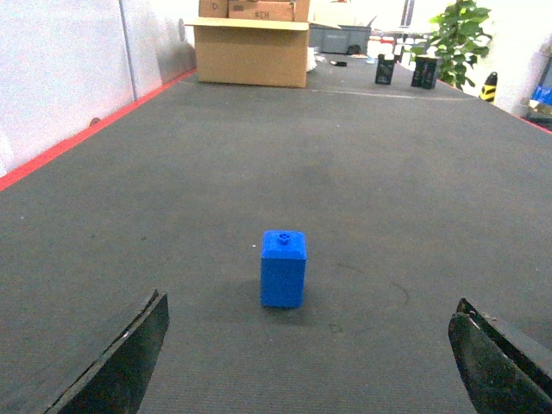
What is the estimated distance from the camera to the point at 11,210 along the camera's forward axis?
53.2 cm

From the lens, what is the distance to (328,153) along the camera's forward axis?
0.80m

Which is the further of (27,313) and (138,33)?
(138,33)

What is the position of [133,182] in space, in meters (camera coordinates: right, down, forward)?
(-0.274, -0.060, 0.630)

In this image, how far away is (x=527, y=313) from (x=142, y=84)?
1.28 m

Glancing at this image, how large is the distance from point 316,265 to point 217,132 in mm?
580

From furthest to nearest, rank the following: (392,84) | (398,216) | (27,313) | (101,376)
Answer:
(392,84) → (398,216) → (27,313) → (101,376)

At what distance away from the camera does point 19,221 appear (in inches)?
19.93

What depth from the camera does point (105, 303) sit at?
37.4cm

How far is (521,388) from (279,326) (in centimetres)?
29.7

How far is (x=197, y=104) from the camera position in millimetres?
1142

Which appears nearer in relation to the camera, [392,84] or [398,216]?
[398,216]

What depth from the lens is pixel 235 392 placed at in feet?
0.97

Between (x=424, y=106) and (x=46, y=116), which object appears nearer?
(x=46, y=116)

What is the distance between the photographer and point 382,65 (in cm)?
159.4

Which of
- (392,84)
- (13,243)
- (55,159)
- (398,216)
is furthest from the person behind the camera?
(392,84)

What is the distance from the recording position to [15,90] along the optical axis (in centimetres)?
65.8

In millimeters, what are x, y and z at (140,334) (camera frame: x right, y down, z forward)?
(-35, 29, 84)

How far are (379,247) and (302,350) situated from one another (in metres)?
0.21

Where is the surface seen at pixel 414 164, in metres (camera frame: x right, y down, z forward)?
(0.291, -0.114, 0.771)

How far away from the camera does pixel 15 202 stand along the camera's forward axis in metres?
0.55

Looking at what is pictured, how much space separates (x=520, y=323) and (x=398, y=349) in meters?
0.15

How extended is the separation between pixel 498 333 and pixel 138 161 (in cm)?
73.7
